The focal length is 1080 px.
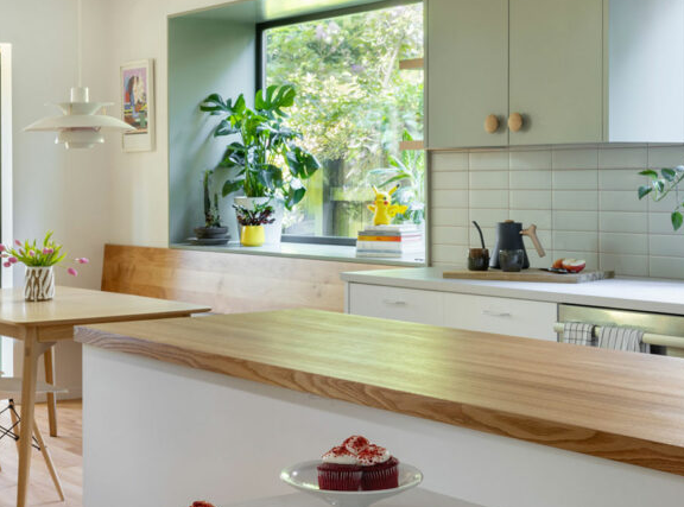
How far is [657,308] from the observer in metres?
3.35

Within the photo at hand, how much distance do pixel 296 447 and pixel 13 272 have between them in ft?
17.4

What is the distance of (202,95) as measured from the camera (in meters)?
6.69

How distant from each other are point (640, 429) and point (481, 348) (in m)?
0.73

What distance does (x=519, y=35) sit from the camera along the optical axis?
13.5 ft

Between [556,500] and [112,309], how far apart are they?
343 cm

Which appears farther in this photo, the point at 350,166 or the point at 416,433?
the point at 350,166

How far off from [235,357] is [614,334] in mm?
1753

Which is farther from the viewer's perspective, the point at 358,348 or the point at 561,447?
the point at 358,348

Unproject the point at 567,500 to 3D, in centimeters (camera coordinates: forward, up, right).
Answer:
(143, -32, 29)

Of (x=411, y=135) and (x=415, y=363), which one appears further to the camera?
(x=411, y=135)

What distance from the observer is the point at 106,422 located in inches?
100

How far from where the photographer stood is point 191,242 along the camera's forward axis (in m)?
6.60

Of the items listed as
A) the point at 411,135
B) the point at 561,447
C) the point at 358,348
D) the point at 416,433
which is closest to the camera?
the point at 561,447

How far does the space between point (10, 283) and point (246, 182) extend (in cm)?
168

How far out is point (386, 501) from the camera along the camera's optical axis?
1542 mm

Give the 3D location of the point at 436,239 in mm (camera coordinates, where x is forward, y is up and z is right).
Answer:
(4933, 65, 429)

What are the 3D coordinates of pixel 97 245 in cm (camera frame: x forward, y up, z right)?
(716, 6, -162)

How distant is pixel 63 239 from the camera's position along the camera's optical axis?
6.99 metres

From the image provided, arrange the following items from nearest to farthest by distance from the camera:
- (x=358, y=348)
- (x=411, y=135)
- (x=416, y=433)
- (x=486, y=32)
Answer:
1. (x=416, y=433)
2. (x=358, y=348)
3. (x=486, y=32)
4. (x=411, y=135)

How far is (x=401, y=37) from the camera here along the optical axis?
580cm

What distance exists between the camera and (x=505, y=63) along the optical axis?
164 inches

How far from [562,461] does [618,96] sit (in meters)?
2.61
